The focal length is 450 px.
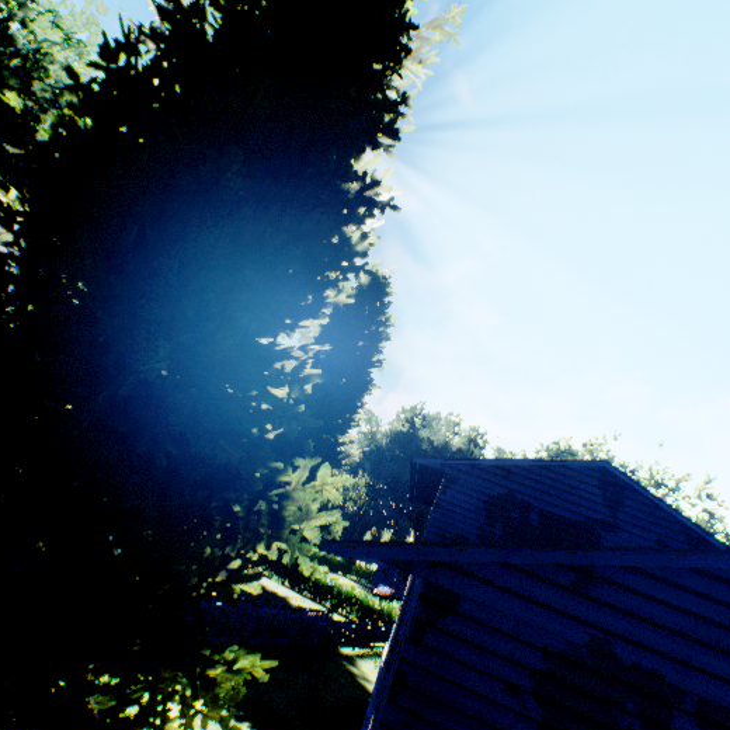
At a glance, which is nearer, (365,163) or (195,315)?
(195,315)

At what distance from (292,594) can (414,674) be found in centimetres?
3108

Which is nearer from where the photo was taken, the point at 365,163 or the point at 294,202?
the point at 294,202

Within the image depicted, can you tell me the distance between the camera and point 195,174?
17.1ft

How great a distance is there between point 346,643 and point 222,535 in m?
21.0

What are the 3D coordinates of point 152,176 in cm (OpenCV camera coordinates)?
(-260, -232, 554)

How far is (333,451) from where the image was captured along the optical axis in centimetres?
3246

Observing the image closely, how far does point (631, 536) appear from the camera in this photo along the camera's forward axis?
15.0m

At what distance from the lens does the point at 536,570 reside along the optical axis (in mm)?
5999

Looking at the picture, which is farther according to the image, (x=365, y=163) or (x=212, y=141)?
(x=365, y=163)

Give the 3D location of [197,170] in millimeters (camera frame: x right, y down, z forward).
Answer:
(-1909, -2228, 5132)

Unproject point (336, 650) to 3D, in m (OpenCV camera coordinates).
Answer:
(-1.33, 13.55, 22.07)

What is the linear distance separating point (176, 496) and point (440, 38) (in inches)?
419

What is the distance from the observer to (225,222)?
222 inches

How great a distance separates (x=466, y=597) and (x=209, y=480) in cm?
362

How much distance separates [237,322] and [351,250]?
6.40 ft

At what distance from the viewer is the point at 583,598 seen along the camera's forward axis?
5.82m

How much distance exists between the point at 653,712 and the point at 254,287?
22.9ft

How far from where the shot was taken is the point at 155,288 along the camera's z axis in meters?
5.65

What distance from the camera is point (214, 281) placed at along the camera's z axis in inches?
224

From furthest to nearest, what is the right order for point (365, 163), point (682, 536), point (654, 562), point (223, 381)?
1. point (682, 536)
2. point (365, 163)
3. point (654, 562)
4. point (223, 381)

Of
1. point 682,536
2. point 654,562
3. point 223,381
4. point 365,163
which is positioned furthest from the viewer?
point 682,536

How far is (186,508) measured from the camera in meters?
5.42
